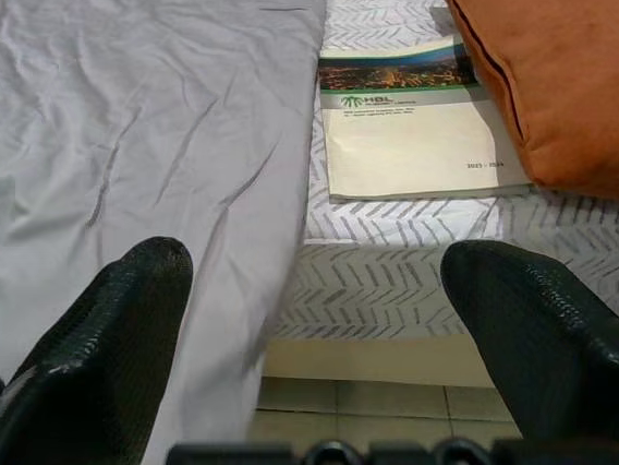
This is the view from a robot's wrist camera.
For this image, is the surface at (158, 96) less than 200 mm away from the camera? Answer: nope
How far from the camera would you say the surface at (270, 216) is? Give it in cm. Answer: 43.5 cm
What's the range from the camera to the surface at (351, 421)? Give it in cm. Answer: 75.8 cm
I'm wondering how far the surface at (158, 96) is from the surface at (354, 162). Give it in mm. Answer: 244 mm
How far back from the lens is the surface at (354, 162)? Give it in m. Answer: 0.468 m
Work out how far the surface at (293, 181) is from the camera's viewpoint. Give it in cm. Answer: 45.4 cm
